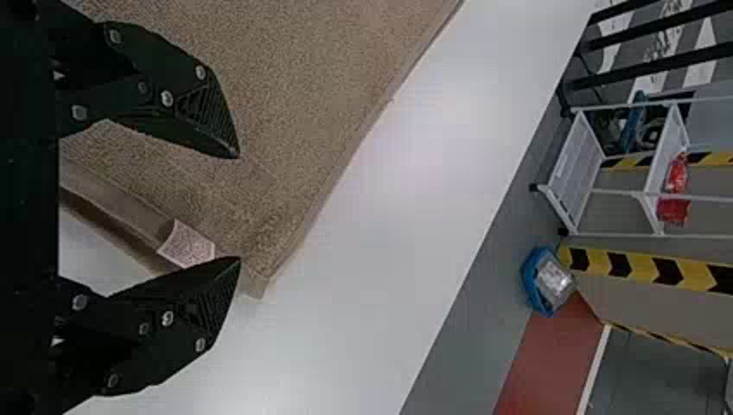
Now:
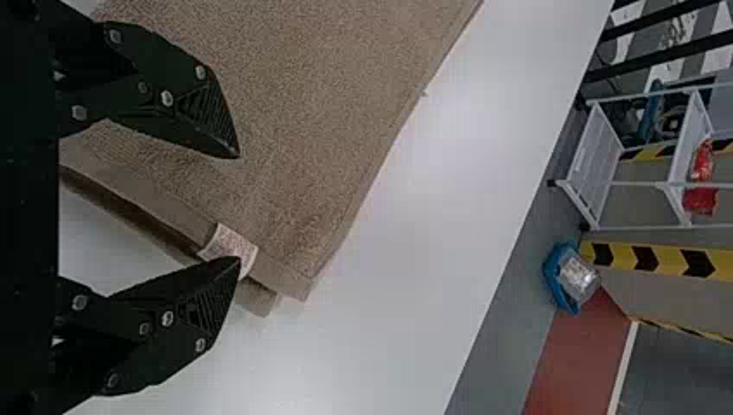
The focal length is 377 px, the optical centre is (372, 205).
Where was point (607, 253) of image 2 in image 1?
[583, 258]
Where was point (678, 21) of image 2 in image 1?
[663, 35]
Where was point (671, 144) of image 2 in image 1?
[650, 155]
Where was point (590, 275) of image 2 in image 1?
[566, 279]
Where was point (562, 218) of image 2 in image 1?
[542, 222]
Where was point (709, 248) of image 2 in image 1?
[679, 257]
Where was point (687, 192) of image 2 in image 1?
[661, 202]
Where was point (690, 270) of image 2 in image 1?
[660, 278]
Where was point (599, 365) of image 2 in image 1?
[571, 367]
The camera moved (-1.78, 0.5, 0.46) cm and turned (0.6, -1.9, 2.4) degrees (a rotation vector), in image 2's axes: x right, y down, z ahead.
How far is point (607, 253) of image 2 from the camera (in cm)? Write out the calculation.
Same point in image 1: (583, 258)
Lens distortion: small
With the camera's turn undone = (583, 258) rotated by (-0.6, 1.9, -2.4) degrees = (602, 254)
Shift in x = 602 - 607 = -5 px, too small to triangulate
Depth ≈ 188.6 cm
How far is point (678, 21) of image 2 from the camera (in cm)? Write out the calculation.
Same point in image 1: (663, 35)
Lens distortion: small
With the camera's turn undone = (663, 35) rotated by (-0.6, 1.9, -2.4) degrees = (674, 23)
Shift in x = 674 - 678 = -4 px, too small to triangulate
Depth ≈ 278.1 cm
